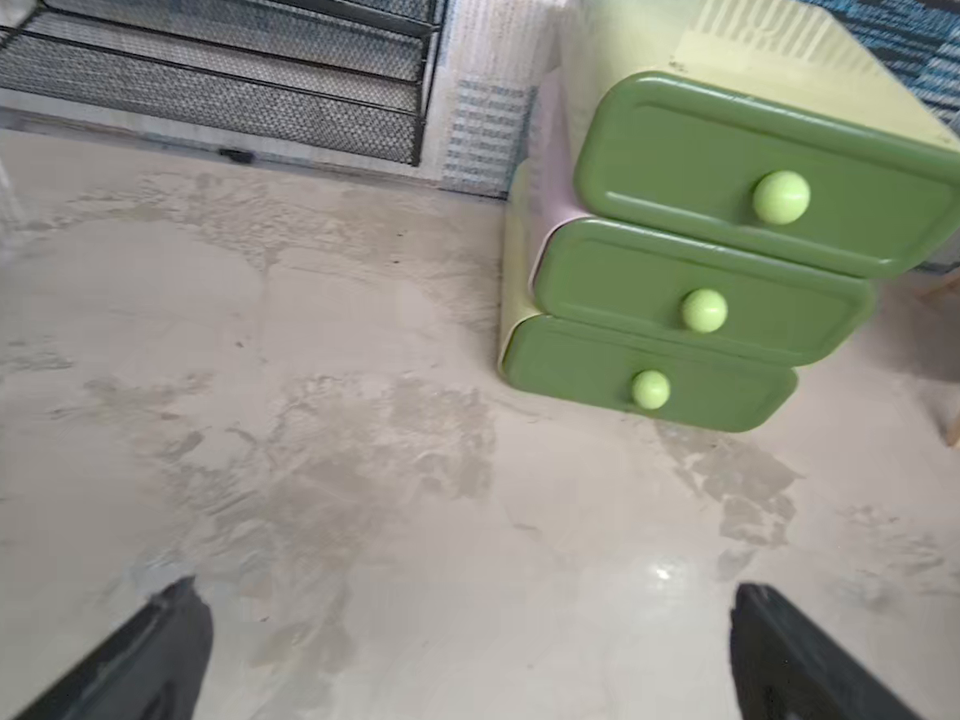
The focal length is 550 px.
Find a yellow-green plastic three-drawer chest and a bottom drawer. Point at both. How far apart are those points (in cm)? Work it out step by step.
Yellow-green plastic three-drawer chest: pixel (737, 177), depth ≈ 25.5 cm
Bottom drawer: pixel (568, 360), depth ≈ 35.8 cm
Difference across the image ≈ 10.9 cm
Depth difference = 35.8 - 25.5 = 10.3 cm
Distance = √(difference across the image² + depth difference²) = √(10.9² + 10.3²) = 15.0 cm
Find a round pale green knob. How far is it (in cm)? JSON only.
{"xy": [780, 197], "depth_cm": 25.1}
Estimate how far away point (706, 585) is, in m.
0.33
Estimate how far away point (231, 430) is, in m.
0.33
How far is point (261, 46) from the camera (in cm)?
48.4
